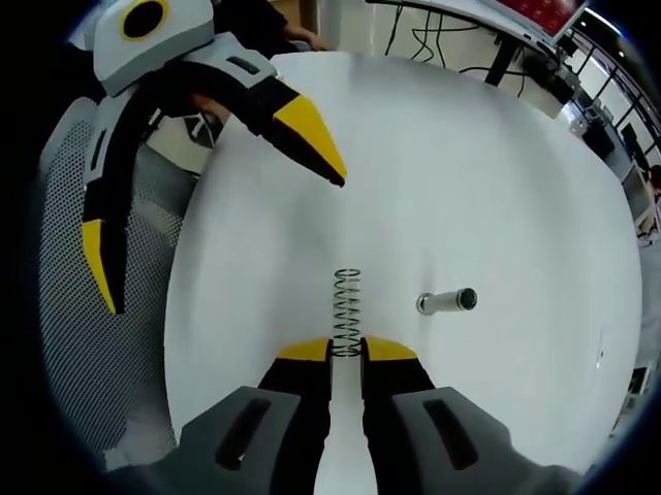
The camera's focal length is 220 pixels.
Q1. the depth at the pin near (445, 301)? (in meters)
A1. Around 0.108 meters

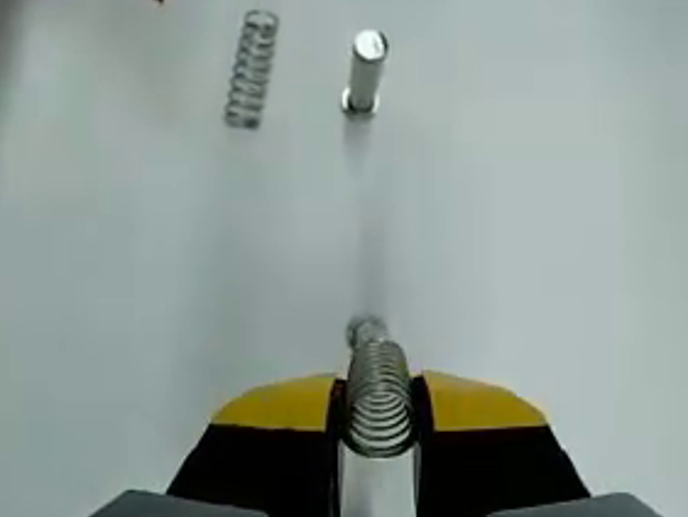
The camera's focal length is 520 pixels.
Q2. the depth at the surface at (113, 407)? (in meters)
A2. Around 0.206 meters

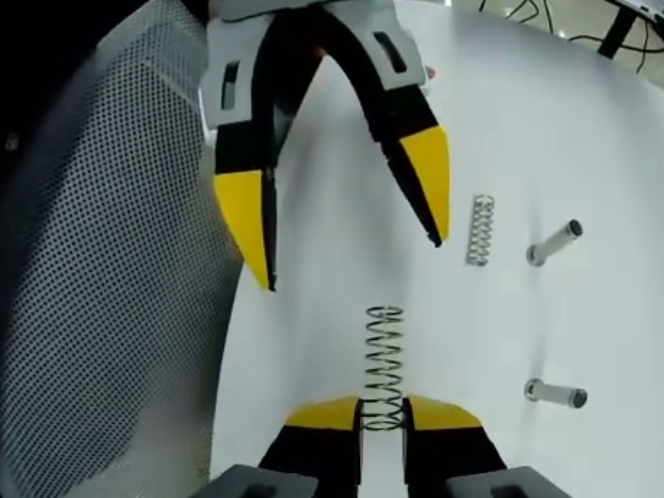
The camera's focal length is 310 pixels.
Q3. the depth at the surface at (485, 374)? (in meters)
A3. Around 0.173 meters

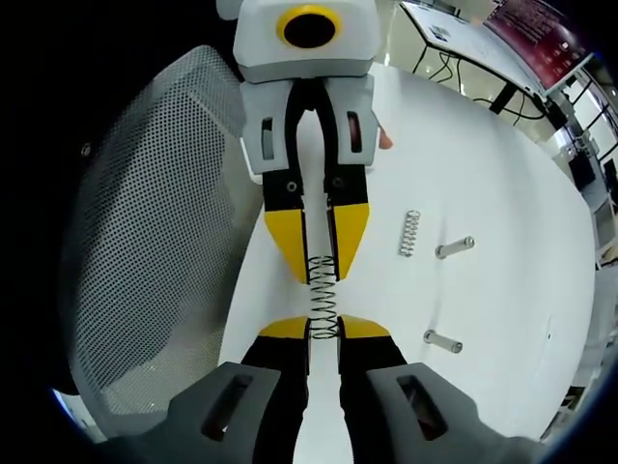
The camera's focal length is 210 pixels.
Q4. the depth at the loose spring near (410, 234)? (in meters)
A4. Around 0.215 meters

